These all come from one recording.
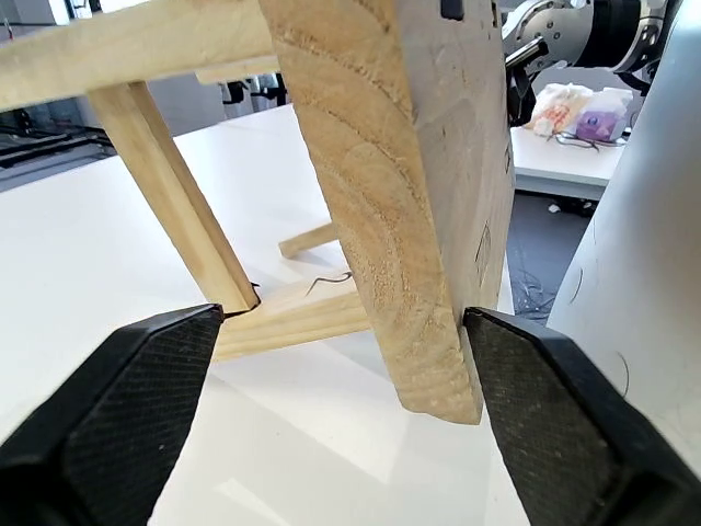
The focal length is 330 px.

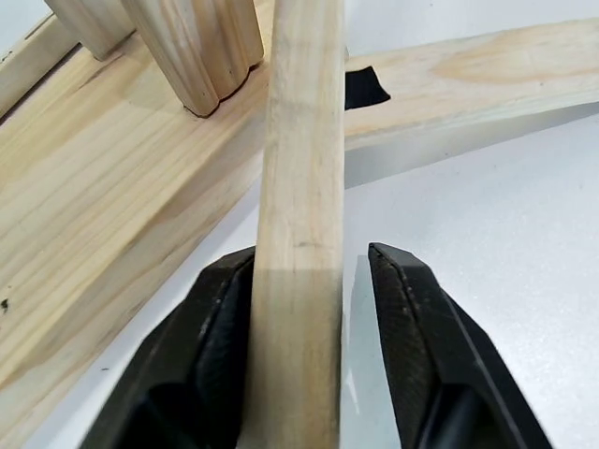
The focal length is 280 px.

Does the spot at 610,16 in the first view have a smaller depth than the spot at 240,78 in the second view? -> No.
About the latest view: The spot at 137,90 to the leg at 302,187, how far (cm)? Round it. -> 14 centimetres.
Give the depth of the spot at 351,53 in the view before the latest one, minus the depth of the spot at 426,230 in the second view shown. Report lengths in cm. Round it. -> -5 centimetres.
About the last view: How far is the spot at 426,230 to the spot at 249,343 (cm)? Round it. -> 8 centimetres.
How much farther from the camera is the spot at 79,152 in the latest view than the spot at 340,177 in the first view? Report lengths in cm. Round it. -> 6 centimetres.
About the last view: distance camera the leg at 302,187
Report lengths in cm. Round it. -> 8 centimetres.
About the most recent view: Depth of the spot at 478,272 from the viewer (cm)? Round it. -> 11 centimetres.
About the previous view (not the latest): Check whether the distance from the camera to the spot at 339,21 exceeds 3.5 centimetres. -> Yes.
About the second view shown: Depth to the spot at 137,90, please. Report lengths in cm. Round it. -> 16 centimetres.
